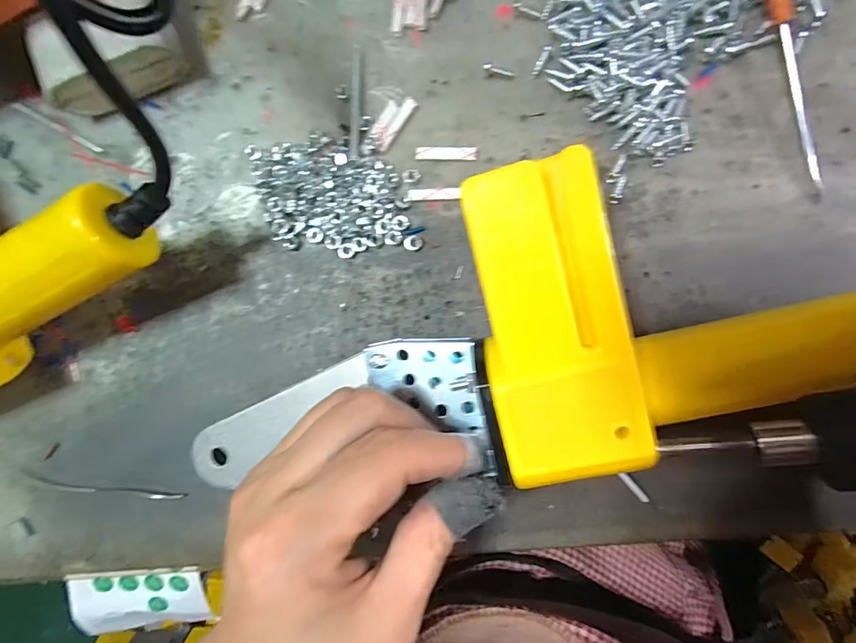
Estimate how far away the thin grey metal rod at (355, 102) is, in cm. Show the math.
Opposite edges: (358, 46), (355, 158)
Real size ≈ 5.3 cm
Apparent size = sqrt((358 - 355)^2 + (158 - 46)^2) = 112 px
Focal length ≈ 420 px
Depth = focal length * real size / apparent size = 420 * 5.3 / 112 = 19.9 cm
